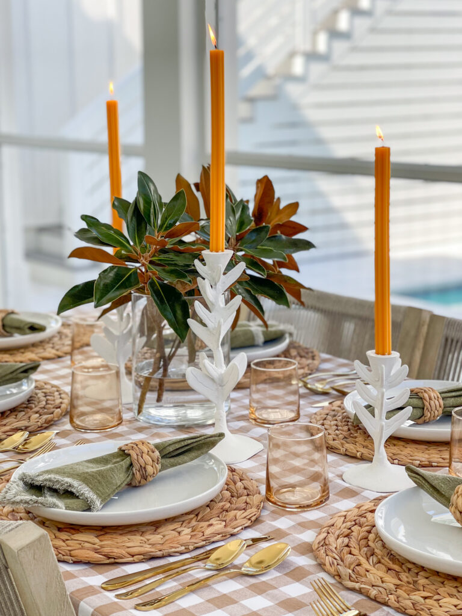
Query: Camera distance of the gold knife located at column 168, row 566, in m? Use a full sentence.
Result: The distance between the lens and the gold knife located at column 168, row 566 is 1.45 m.
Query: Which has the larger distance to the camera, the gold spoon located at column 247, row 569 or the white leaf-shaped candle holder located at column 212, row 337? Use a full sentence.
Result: Between the gold spoon located at column 247, row 569 and the white leaf-shaped candle holder located at column 212, row 337, the more distant from the lens is the white leaf-shaped candle holder.
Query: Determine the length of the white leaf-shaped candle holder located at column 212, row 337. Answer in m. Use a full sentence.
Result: The span of the white leaf-shaped candle holder located at column 212, row 337 along its longest direction is 0.30 m.
